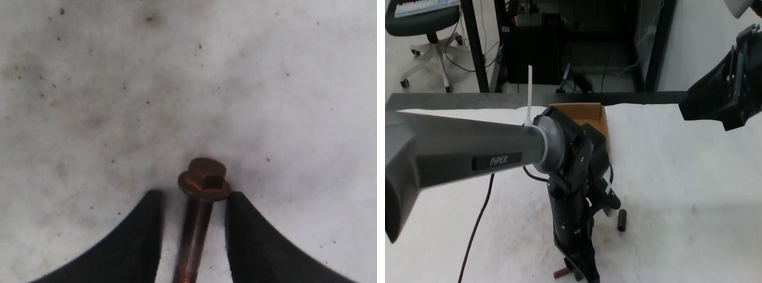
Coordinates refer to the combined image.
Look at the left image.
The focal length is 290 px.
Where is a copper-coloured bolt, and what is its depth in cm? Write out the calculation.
Location: (198, 224)
Edge pixels: (200, 261), (206, 158)
Size in pixels = √((206 − 200)² + (261 − 158)²) = 103 px
True size ≈ 4.3 cm
Distance from the camera = focal length × true size ÷ size in pixels = 290 × 4.3 ÷ 103 = 12.1 cm
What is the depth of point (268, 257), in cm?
7.1
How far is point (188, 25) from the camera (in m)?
0.10
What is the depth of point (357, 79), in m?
0.12
